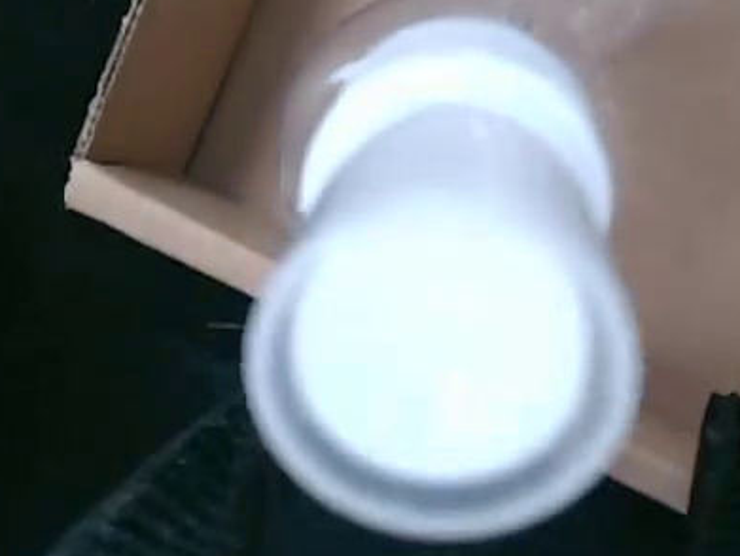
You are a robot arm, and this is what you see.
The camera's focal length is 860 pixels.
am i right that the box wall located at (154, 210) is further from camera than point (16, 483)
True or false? false
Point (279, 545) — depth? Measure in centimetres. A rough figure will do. 19 cm
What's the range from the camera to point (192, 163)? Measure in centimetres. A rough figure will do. 19 cm
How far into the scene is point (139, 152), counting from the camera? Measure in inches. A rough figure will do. 6 in
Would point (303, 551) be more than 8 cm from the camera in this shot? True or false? true
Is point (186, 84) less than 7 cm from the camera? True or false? false
